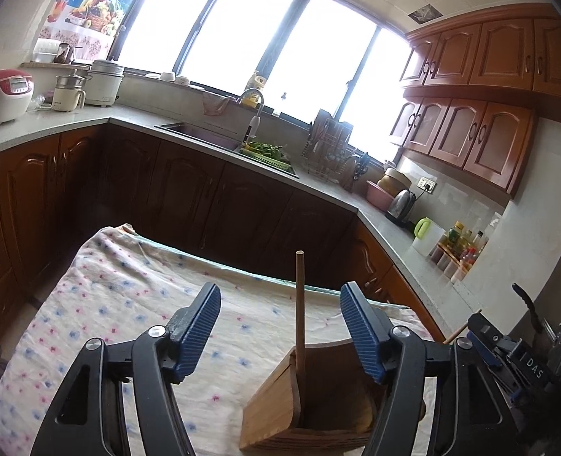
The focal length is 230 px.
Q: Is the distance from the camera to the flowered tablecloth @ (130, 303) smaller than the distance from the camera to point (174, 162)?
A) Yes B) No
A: A) Yes
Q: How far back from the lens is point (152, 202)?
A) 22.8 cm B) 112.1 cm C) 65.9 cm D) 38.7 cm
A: B) 112.1 cm
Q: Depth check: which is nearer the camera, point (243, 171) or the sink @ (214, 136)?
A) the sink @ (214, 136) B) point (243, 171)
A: B) point (243, 171)
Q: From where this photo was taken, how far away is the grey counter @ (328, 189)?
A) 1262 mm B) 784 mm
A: A) 1262 mm
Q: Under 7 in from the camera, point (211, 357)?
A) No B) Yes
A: A) No
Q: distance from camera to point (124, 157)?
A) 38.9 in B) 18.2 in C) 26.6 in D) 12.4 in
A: A) 38.9 in
